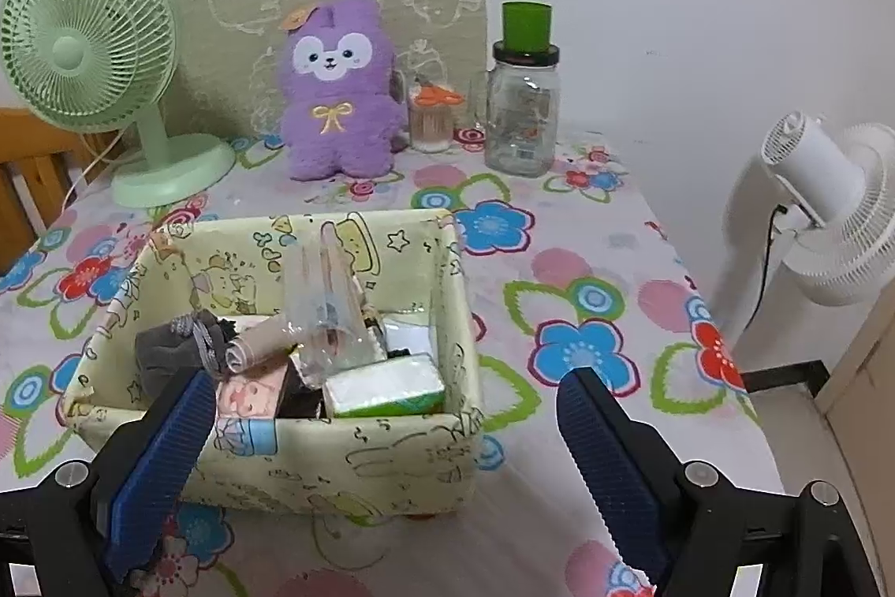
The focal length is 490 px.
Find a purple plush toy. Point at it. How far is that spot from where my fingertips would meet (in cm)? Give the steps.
Where the fingertips would meet: at (389, 376), depth ≈ 12.9 cm
Purple plush toy: at (342, 116), depth ≈ 50.6 cm
Ahead = object depth − fingertip depth = 50.6 − 12.9 = 37.7 cm
Right of the fingertips ≈ -4.6 cm
Down from the fingertips ≈ -17.1 cm
Total distance = √(ahead² + right² + down²) = √(37.7² + (-4.6)² + (-17.1)²) = 41.7 cm
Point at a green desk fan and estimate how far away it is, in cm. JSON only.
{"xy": [88, 27], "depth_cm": 36.3}
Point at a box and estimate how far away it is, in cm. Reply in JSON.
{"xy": [351, 465], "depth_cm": 18.7}
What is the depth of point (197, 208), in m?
0.515
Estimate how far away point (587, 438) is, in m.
0.093
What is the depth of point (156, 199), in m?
0.525
